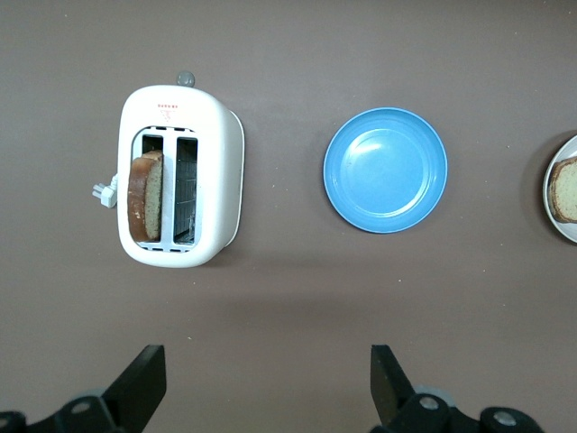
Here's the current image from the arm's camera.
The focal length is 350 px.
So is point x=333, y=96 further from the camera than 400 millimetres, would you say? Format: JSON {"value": true}
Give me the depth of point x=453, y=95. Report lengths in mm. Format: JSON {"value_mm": 563}
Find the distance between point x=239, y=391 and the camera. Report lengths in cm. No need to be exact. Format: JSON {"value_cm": 62}
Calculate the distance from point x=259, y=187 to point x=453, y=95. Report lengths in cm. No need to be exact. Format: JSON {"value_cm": 35}
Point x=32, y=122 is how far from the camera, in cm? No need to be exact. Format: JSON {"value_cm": 56}
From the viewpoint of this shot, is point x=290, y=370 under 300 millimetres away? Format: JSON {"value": false}
